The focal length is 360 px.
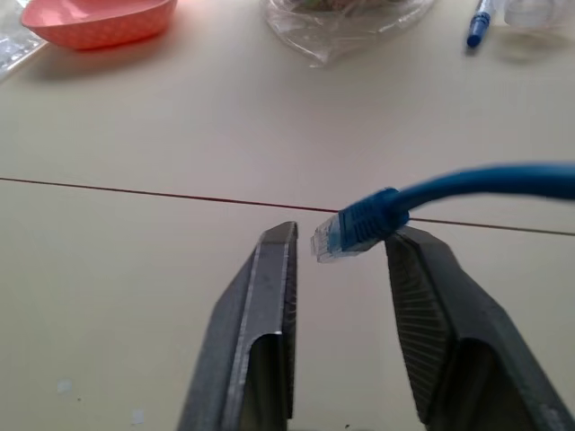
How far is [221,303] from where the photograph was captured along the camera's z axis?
70 mm

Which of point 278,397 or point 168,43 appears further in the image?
point 168,43

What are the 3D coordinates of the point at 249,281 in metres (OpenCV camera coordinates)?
(-0.007, 0.013, 0.071)

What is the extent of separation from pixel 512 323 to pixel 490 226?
0.130 m

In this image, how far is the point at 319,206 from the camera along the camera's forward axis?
0.649ft

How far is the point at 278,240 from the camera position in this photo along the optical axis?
8.2 centimetres

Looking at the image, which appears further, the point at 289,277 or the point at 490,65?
the point at 490,65

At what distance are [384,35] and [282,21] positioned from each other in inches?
4.10

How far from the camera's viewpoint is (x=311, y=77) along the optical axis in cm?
29.0

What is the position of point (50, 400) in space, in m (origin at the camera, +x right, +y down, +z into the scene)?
(-0.098, 0.079, 0.149)

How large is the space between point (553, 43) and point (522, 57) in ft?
0.102

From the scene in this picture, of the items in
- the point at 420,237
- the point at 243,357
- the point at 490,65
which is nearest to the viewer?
the point at 243,357

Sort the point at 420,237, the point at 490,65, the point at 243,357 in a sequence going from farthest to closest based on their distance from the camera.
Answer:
the point at 490,65 > the point at 420,237 > the point at 243,357

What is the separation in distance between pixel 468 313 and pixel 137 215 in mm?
195

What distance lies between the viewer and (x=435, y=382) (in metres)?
0.064

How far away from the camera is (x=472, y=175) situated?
0.211 ft

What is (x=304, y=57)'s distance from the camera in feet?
1.018

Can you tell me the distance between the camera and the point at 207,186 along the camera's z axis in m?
0.222

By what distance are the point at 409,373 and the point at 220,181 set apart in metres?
0.169

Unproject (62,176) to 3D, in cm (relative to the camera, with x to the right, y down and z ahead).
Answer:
(-15.4, -2.7, 24.5)

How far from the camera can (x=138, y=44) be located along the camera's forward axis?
0.363 metres

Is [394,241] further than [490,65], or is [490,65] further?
[490,65]

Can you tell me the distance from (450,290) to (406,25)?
12.98 inches
